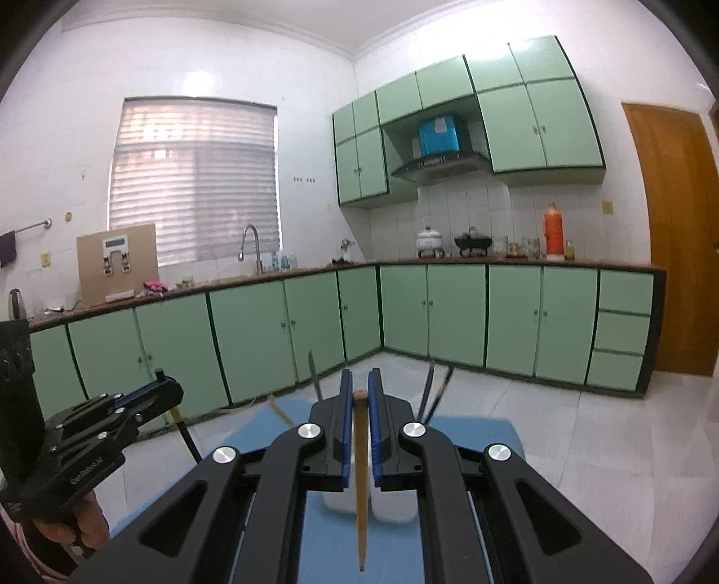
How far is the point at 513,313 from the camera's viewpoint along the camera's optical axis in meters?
1.56

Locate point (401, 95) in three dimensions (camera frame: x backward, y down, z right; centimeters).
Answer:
(-185.4, -181.1, 35.6)

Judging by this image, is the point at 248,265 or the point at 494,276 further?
the point at 248,265

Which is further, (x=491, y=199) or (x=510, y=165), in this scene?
(x=491, y=199)

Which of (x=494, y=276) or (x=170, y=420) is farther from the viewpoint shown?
(x=494, y=276)

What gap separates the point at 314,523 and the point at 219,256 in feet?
6.58

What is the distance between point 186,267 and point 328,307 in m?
1.11

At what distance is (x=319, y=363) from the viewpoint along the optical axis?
1.96m

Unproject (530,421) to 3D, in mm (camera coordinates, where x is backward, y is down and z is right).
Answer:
(-1160, 609, 896)

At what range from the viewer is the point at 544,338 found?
1425 mm

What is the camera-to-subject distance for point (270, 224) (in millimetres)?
2186

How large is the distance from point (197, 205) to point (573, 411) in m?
2.84

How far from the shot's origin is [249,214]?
6.711 ft

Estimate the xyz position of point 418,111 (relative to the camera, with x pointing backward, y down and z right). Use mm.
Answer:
(-1796, -1575, 476)

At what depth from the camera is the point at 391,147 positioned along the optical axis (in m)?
2.21

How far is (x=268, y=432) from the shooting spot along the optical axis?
54.5 cm

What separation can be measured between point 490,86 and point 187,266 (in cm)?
256.1

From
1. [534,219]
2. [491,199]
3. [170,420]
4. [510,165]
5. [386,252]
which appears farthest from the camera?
[386,252]

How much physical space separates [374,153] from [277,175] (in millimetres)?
891

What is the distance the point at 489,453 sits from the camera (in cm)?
6.9

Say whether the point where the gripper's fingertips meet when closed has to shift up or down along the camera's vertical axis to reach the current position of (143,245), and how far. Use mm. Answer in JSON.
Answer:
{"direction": "up", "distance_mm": 400}

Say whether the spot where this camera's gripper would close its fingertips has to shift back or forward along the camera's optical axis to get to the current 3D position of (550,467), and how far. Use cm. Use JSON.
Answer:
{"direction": "forward", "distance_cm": 68.2}

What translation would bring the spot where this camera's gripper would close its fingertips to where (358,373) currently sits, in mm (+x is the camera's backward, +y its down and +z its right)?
(-1913, 468, -12)

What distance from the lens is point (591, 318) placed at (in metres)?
1.18

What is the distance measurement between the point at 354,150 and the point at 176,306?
2105 millimetres

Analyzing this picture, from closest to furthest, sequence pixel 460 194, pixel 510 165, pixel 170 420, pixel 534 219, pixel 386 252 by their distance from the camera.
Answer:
pixel 170 420 → pixel 510 165 → pixel 534 219 → pixel 460 194 → pixel 386 252

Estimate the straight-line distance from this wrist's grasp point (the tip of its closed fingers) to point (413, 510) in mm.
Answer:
302
